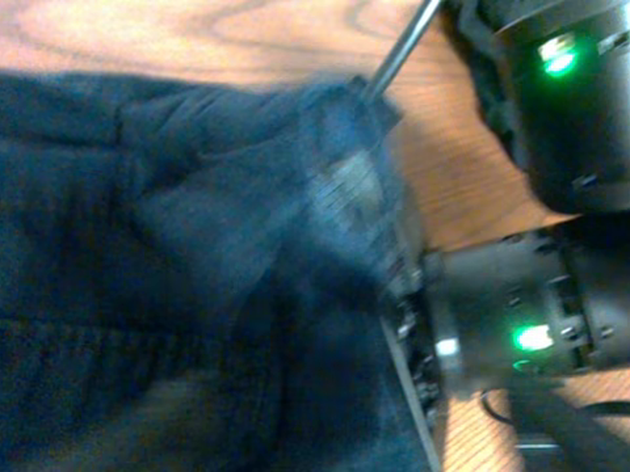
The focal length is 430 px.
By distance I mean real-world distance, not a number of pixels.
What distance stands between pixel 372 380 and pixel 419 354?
1.9 centimetres

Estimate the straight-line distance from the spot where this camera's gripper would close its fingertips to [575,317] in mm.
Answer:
80

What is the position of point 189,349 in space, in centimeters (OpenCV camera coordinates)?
(-5.9, 5.4, 20.8)

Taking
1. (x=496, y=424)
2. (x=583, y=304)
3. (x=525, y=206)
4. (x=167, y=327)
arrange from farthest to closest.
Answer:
(x=525, y=206)
(x=496, y=424)
(x=167, y=327)
(x=583, y=304)

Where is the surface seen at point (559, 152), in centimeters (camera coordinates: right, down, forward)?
(7.1, -2.4, 11.7)

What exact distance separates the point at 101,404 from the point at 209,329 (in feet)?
0.172

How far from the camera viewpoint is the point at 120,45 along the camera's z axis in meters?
0.270

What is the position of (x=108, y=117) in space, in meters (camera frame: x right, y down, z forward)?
(-0.109, -0.063, 0.238)

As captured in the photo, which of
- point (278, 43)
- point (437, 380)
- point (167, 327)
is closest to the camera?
point (437, 380)

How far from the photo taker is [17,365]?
0.185m

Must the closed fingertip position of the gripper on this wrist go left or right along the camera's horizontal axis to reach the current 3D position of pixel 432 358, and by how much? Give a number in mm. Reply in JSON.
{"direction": "right", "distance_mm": 32}

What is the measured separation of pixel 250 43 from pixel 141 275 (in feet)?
0.619

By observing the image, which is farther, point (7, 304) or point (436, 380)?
point (7, 304)

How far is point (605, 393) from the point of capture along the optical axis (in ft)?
0.983

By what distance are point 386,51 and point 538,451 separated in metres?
0.355

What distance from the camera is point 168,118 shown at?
0.238 metres

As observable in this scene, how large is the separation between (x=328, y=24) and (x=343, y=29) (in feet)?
0.044

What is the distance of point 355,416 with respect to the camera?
0.153 metres

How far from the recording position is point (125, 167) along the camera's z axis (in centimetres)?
23.0

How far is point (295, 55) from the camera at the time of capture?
0.323 meters

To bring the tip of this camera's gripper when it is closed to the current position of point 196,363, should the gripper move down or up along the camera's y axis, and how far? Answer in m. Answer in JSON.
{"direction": "down", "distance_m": 0.027}

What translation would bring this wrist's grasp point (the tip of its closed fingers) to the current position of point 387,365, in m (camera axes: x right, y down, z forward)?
(0.016, 0.009, 0.046)

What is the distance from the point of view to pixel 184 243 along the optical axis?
0.211m

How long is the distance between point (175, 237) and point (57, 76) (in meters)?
0.119

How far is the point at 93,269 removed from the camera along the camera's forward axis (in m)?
0.210

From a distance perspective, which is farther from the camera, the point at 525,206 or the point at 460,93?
the point at 460,93

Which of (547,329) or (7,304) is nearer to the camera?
(547,329)
